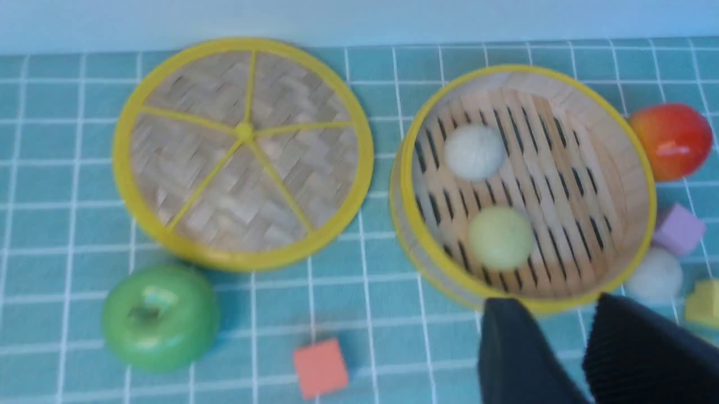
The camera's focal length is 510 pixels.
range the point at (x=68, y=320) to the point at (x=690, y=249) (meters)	0.536
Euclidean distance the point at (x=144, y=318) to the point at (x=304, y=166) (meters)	0.175
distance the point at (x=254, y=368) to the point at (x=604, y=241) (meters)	0.323
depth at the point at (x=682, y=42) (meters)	0.580
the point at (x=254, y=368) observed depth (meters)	0.413
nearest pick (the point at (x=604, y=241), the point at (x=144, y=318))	point at (x=144, y=318)
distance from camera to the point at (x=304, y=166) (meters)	0.438
